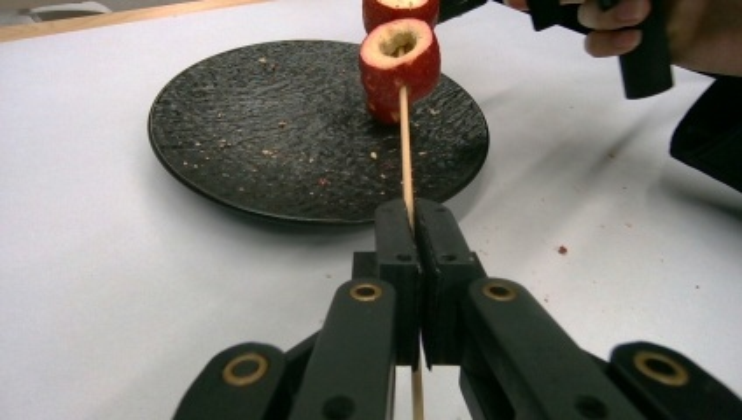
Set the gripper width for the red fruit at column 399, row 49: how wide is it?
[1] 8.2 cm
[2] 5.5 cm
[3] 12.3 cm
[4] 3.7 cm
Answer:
4
